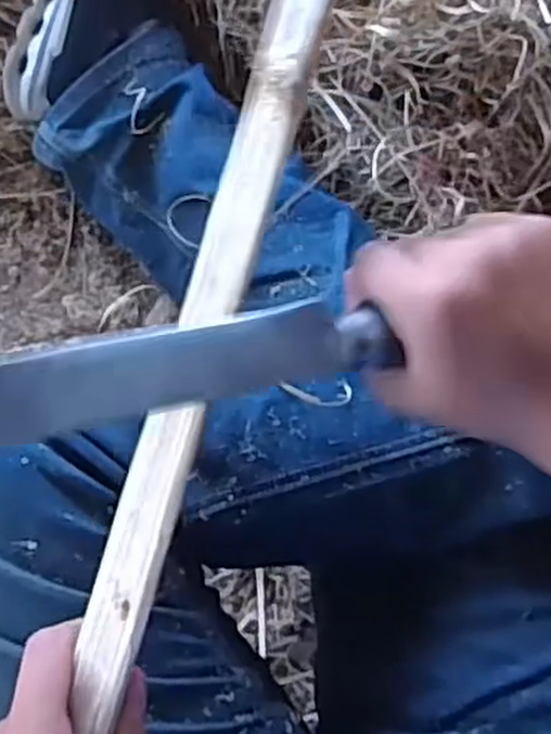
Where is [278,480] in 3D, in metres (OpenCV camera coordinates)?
(0.001, 0.059, 0.462)

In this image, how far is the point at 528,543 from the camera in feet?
1.72

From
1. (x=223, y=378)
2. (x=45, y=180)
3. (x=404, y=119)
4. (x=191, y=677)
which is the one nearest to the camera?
(x=223, y=378)

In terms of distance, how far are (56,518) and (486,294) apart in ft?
0.75

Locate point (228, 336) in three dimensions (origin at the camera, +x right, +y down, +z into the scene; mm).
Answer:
(-17, -11, 303)

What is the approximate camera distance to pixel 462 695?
502 millimetres

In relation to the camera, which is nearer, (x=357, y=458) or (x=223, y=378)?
(x=223, y=378)

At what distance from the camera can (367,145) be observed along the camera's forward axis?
0.68 metres

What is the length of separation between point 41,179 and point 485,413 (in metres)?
0.55

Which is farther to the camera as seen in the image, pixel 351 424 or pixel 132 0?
pixel 132 0

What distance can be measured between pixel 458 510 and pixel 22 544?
0.812ft

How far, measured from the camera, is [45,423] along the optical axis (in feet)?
0.92

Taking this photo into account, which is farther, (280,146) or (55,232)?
(55,232)

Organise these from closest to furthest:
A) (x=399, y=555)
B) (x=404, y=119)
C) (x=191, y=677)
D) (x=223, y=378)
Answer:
(x=223, y=378) → (x=191, y=677) → (x=399, y=555) → (x=404, y=119)

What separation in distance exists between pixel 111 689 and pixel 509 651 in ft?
0.90

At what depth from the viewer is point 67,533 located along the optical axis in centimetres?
41.1

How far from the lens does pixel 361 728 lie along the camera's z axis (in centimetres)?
51.8

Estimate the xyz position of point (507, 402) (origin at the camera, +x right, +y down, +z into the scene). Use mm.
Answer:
(86, 12, 323)

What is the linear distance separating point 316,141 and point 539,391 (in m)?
0.43

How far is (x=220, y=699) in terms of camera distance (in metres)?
0.46

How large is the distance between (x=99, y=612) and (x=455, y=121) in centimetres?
49.3

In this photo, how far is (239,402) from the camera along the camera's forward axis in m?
0.46

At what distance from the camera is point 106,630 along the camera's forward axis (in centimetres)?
31.9
